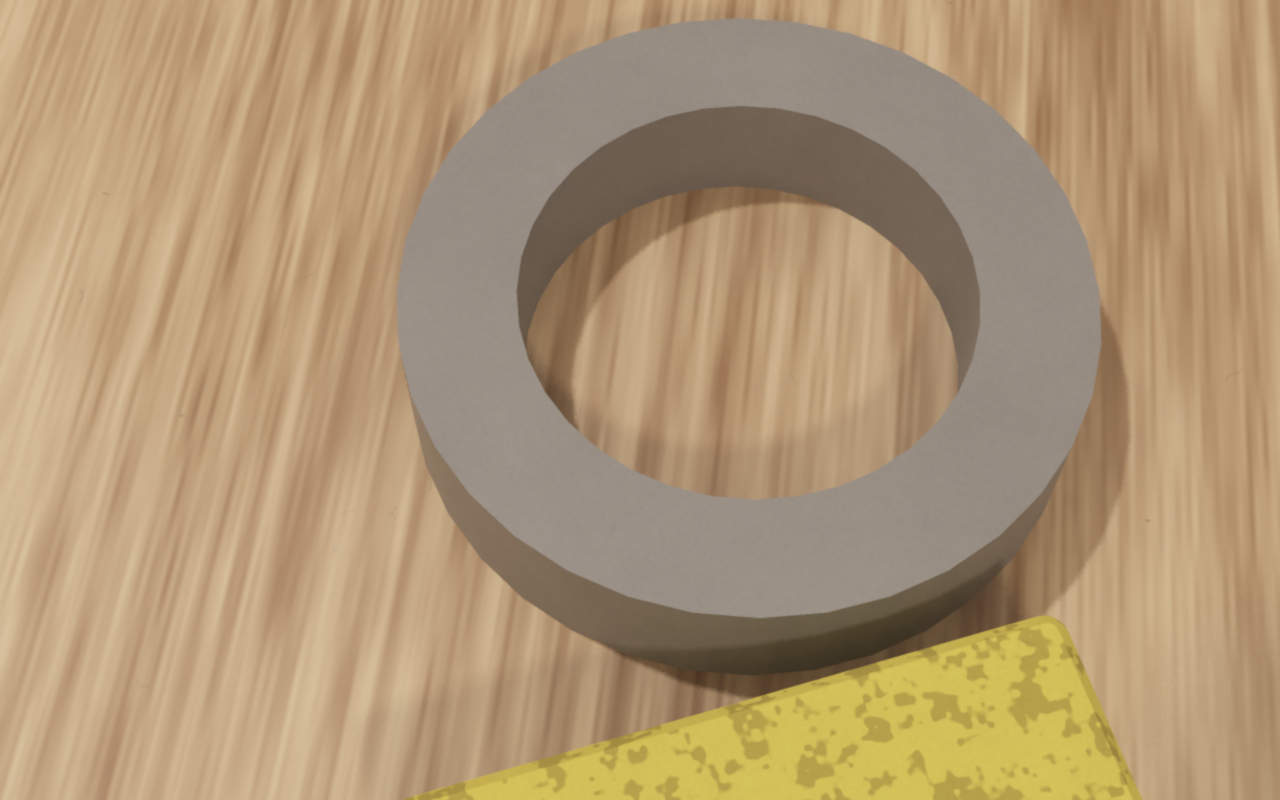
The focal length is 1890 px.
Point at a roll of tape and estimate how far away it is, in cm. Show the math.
Pixel: (792, 138)
Edges: (415, 215), (1061, 470)
Size in the image = √((1061 - 415)² + (470 - 215)²) = 695 px
Physical size ≈ 11.4 cm
Depth = focal length · physical size / size in the image = 1890 · 11.4 / 695 = 31.0 cm
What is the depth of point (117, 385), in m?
0.329
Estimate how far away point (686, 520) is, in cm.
29.0
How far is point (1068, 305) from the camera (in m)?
0.309
